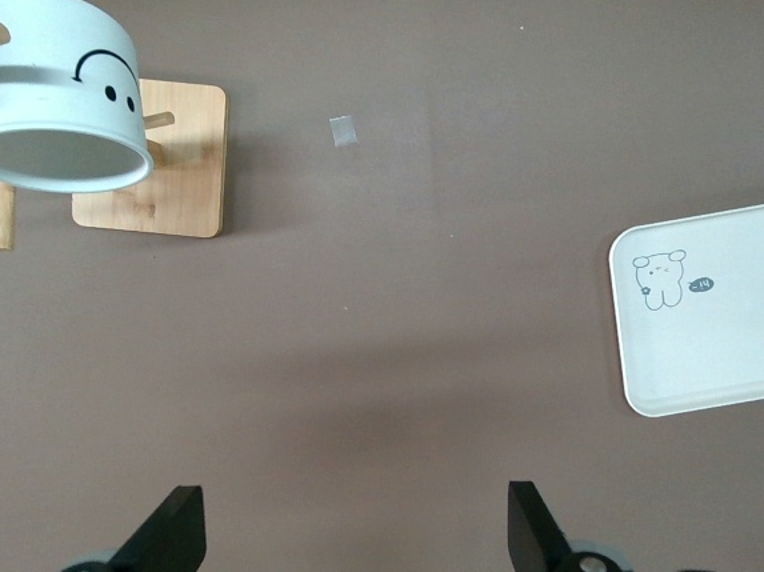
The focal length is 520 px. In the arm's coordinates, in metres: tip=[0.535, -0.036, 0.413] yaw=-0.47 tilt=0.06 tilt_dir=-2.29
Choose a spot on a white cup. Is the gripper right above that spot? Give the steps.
White cup: pixel (60, 128)
Going straight down, the gripper lands at: (388, 300)
Gap right in the image ~ -0.163 m
Gap up in the image ~ 0.139 m
Image right, in the arm's axes = (cos(yaw), sin(yaw)) = (cos(-0.47), sin(-0.47)) = (0.892, -0.453)
Image up, in the arm's axes = (-sin(yaw), cos(yaw)) = (0.453, 0.892)
Move = gap right * image right + gap up * image up = -0.163 * (0.892, -0.453) + 0.139 * (0.453, 0.892) = (-0.082, 0.198) m
New position = tip + move = (0.535, -0.036) + (-0.082, 0.198) = (0.453, 0.162) m
Distance to move = sqrt((-0.082)**2 + 0.198**2) = 0.214 m
Lined up (within 0.02 m)? 0.214 >= 0.02, so no
